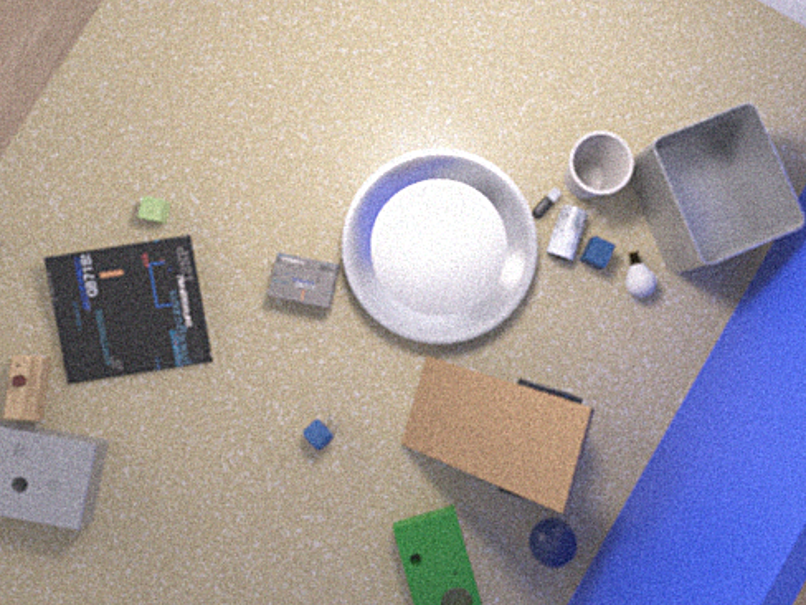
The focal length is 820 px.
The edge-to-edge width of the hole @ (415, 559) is 15 mm.
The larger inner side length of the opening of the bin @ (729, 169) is 147 mm.
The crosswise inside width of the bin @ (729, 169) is 120 mm.
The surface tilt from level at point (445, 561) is 0 degrees.
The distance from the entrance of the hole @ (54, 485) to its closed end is 4 mm.
